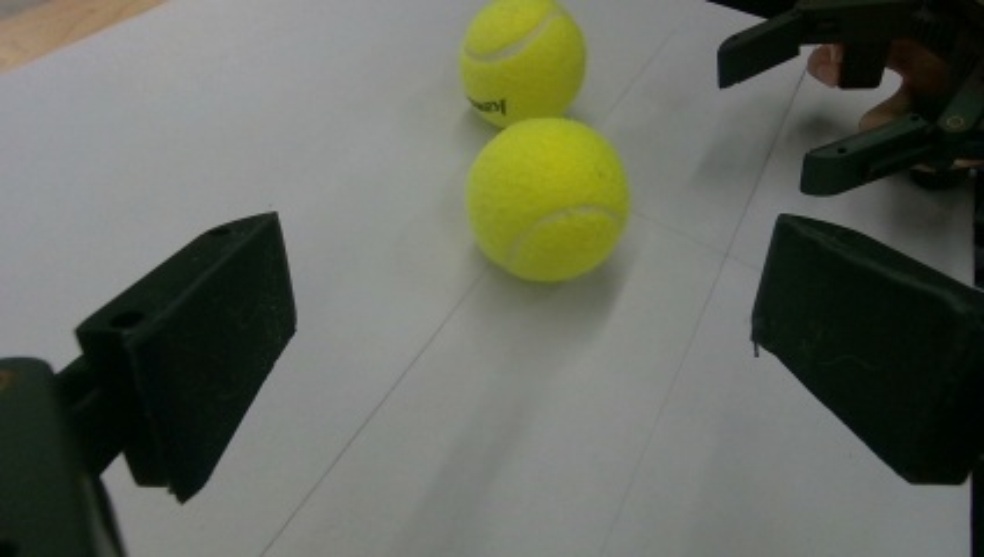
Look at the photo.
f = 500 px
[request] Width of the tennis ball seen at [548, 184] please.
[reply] 6.1 cm
